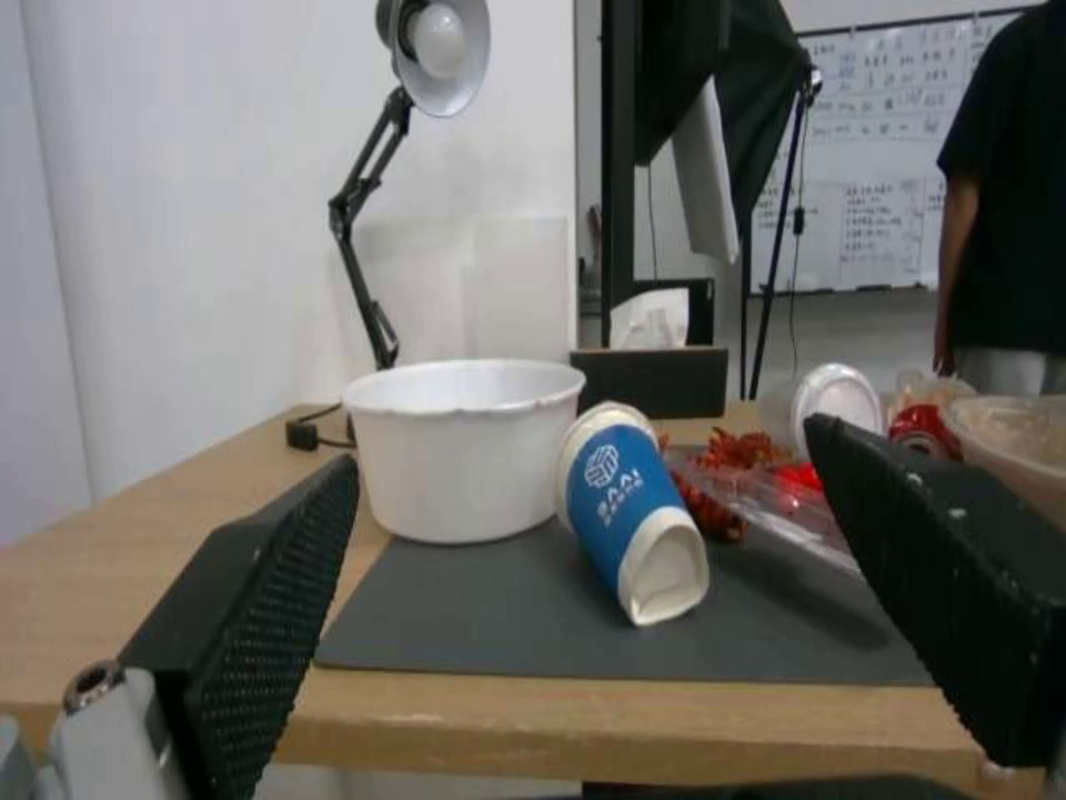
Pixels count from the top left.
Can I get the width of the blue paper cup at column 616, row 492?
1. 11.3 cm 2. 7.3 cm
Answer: 2. 7.3 cm
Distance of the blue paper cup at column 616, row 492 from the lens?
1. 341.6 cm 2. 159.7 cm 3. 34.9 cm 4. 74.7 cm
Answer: 3. 34.9 cm
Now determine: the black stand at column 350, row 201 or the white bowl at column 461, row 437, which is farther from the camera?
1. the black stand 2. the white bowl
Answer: 1. the black stand
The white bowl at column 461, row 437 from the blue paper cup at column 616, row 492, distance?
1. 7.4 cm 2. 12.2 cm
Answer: 2. 12.2 cm
